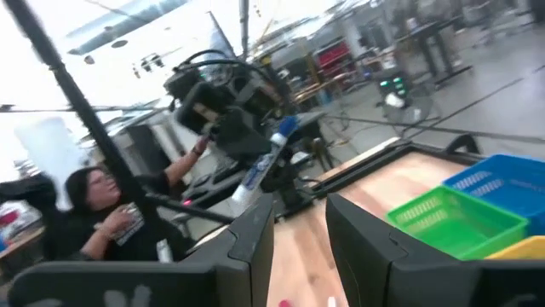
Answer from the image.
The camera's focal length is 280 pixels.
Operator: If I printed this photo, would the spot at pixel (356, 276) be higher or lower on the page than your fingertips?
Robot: Lower.
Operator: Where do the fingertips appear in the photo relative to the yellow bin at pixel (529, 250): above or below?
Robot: Above.
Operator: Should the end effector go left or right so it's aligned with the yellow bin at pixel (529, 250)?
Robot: Right.
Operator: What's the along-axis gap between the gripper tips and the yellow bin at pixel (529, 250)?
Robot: About 143 millimetres.
